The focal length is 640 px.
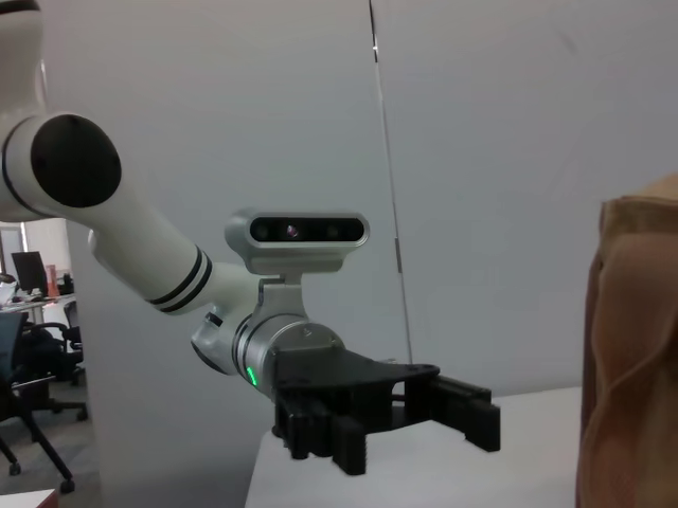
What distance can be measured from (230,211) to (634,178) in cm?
51.4

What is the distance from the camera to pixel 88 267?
78.8 cm

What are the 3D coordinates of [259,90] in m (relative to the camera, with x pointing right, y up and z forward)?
(-0.108, 0.205, 0.799)

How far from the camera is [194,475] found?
2.654 feet

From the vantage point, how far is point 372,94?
2.641 feet

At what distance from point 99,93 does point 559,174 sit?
1.906 ft

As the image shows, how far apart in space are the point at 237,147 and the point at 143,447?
15.41 inches

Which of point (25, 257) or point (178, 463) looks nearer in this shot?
point (178, 463)

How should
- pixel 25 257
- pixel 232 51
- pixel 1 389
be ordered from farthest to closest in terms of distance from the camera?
pixel 25 257 > pixel 1 389 > pixel 232 51

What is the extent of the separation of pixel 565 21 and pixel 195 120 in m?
0.477

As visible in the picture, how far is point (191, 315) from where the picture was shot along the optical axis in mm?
797

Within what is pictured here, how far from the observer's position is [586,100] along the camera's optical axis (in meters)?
0.816

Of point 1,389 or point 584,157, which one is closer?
point 584,157

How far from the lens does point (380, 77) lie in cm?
80.4

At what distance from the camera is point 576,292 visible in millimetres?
831

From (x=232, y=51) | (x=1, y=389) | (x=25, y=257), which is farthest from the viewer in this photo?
(x=25, y=257)

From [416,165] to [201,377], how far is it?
14.92 inches

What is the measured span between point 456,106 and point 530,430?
1.306 ft

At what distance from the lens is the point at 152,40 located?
0.790 metres

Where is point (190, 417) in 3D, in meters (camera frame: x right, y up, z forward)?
(-0.195, -0.203, 0.806)

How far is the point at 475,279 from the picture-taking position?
0.823 m

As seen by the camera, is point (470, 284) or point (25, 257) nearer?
point (470, 284)

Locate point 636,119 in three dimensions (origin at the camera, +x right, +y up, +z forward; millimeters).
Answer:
(367, 173, 820)
